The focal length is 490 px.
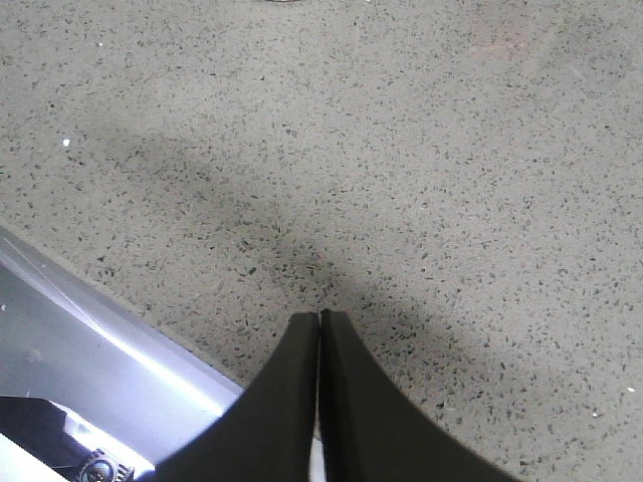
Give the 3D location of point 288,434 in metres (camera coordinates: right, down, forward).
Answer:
(-0.004, 0.027, 0.066)

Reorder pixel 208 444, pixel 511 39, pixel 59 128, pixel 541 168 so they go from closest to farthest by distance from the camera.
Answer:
pixel 208 444
pixel 59 128
pixel 541 168
pixel 511 39

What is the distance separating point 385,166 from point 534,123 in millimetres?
92

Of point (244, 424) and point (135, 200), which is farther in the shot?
point (135, 200)

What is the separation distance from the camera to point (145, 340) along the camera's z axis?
8.15 inches

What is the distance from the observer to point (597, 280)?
23.2 centimetres

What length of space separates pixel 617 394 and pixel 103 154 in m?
0.249

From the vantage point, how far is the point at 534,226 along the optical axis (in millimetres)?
241

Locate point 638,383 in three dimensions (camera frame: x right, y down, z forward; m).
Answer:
(0.136, 0.065, 0.212)

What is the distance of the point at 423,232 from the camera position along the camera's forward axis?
0.232 meters

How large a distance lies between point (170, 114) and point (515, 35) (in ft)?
0.686

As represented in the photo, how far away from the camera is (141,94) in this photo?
0.250m

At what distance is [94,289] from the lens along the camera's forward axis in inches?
8.02

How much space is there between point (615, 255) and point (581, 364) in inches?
2.37

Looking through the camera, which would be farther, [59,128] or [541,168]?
[541,168]

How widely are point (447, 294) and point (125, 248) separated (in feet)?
0.464

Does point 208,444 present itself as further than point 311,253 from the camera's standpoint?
No

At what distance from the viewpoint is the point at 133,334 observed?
20.9 centimetres

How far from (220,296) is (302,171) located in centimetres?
7.4

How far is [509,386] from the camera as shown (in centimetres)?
20.5

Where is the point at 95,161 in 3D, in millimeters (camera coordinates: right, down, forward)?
(-103, -32, 230)

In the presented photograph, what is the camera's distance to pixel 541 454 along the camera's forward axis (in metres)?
0.195

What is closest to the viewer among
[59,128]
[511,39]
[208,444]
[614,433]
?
[208,444]
